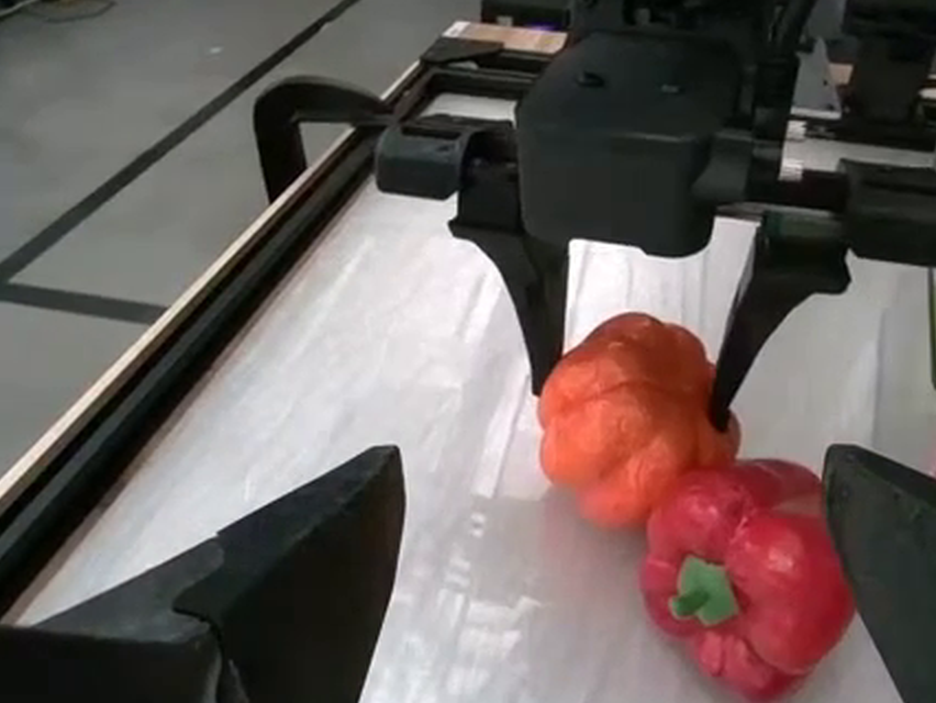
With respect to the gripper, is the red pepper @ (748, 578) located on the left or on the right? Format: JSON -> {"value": "right"}
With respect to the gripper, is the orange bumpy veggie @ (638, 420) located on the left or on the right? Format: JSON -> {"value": "right"}
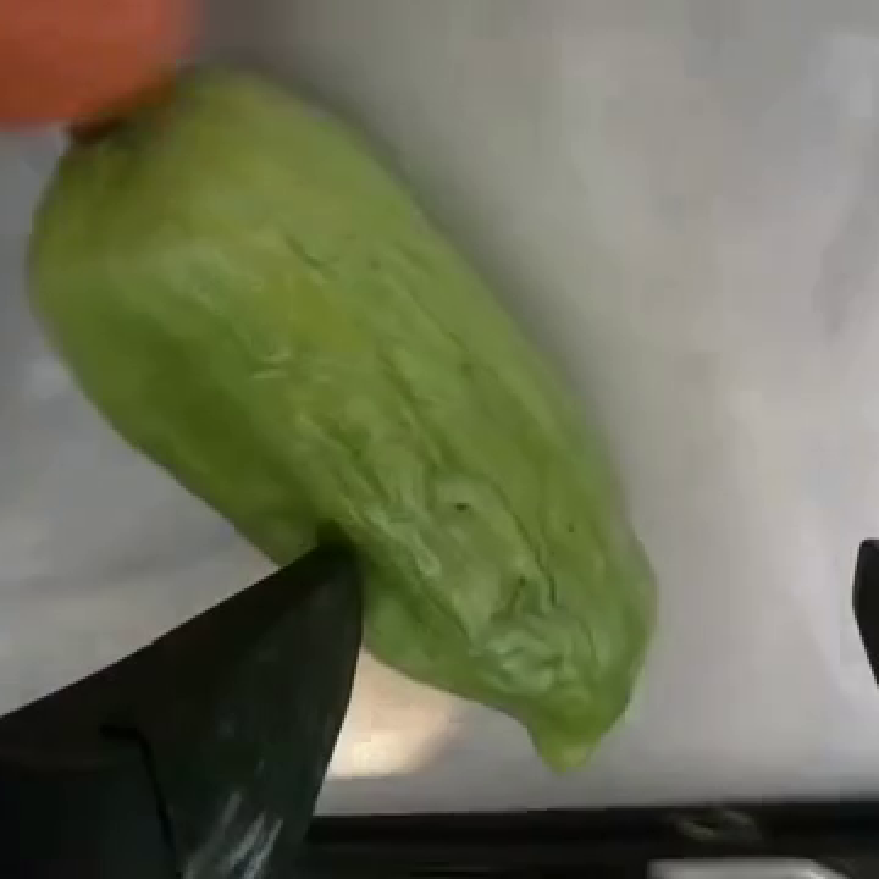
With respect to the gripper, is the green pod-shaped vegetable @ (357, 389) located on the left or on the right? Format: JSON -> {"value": "left"}
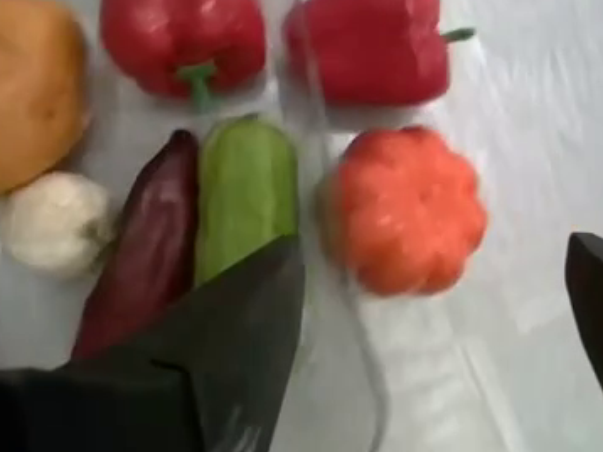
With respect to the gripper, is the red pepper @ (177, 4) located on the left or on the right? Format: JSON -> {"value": "left"}
